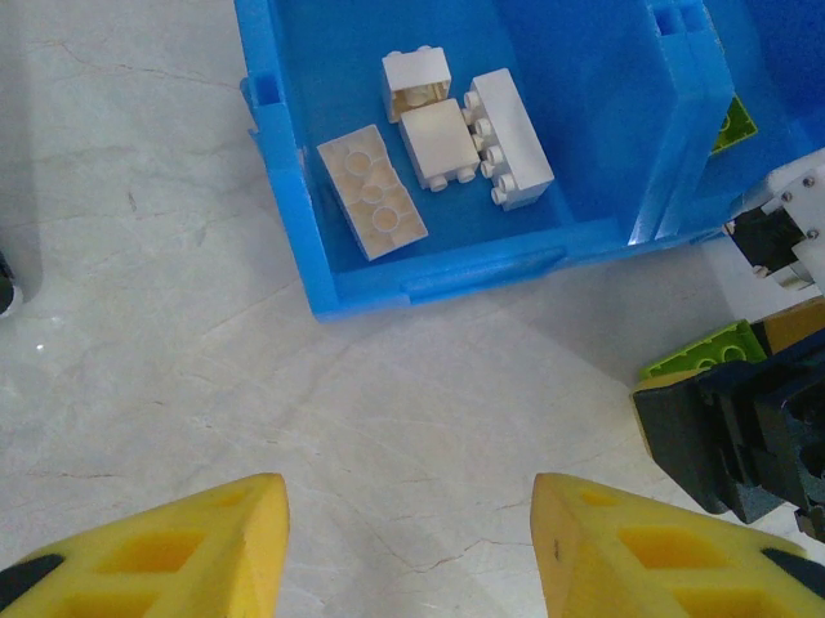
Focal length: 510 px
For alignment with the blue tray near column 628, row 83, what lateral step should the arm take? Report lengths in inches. right 3.4
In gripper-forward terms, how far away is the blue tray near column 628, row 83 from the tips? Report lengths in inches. 5.9
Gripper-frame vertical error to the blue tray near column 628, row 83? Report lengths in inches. up 2.6
